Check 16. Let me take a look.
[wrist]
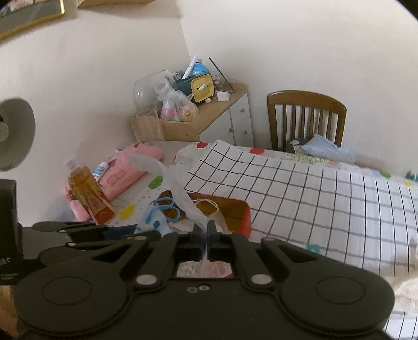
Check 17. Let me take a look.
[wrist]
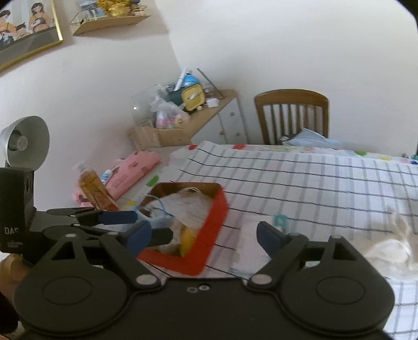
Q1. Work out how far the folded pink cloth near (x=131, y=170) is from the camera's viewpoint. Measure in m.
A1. 0.712

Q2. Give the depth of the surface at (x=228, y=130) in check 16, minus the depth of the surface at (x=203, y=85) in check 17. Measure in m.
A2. -0.208

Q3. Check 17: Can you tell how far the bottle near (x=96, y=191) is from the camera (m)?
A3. 0.486

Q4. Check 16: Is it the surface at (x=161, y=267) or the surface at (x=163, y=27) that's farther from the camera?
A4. surface at (x=163, y=27)

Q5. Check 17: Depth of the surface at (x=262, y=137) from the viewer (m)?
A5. 1.270

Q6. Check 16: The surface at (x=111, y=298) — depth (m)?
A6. 0.044

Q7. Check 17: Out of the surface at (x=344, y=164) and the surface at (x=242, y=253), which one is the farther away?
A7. surface at (x=344, y=164)

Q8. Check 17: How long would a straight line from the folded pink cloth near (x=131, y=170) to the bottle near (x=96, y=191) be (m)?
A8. 0.236

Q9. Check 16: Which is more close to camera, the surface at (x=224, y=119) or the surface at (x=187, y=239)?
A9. surface at (x=187, y=239)

